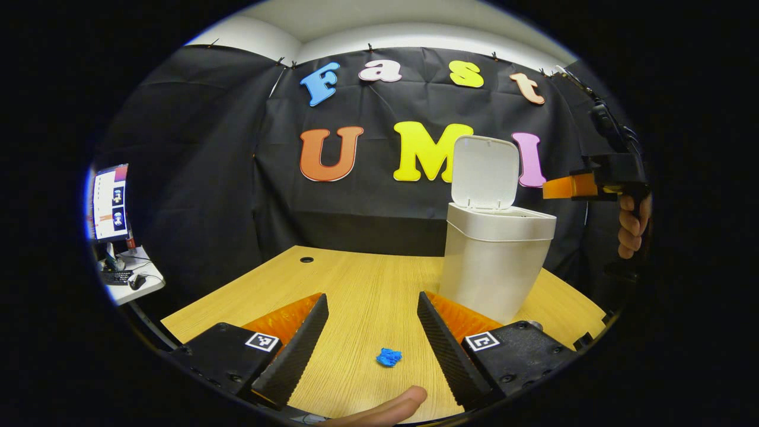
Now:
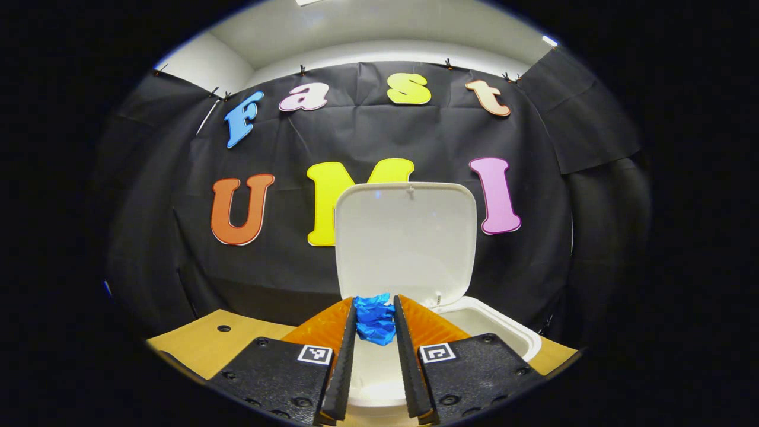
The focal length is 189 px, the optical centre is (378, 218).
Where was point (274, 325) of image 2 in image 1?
[352, 255]
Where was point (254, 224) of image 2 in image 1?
[346, 164]
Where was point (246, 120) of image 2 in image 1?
[327, 84]
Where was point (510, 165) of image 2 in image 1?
[541, 141]
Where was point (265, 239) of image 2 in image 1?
[355, 175]
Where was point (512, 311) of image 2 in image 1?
hidden
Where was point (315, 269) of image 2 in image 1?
[400, 199]
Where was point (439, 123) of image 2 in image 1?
[490, 103]
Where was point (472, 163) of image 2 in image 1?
[513, 135]
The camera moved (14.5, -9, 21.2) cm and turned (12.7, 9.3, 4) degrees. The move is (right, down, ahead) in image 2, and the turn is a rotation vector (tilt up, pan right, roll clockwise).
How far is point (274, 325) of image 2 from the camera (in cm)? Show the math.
In image 1: (352, 255)
Lens distortion: too large to triangulate
Depth by eye ≈ 47.4 cm
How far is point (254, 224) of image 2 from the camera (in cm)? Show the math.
In image 1: (346, 164)
Lens distortion: too large to triangulate
Depth by eye ≈ 52.1 cm
